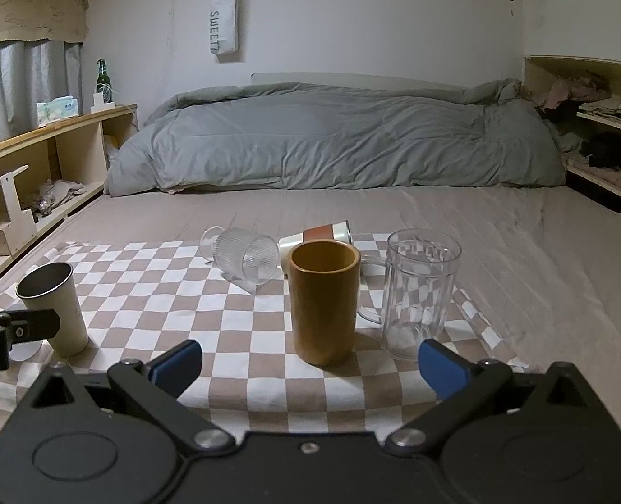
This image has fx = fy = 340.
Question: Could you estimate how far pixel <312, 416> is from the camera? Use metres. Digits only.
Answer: 0.303

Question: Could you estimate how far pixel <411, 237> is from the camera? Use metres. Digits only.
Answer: 0.331

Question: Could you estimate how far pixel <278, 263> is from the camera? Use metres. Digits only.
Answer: 0.491

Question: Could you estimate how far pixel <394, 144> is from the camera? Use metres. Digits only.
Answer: 1.148

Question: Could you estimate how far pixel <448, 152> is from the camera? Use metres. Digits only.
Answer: 1.127

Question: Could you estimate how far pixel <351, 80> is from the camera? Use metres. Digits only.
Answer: 1.322

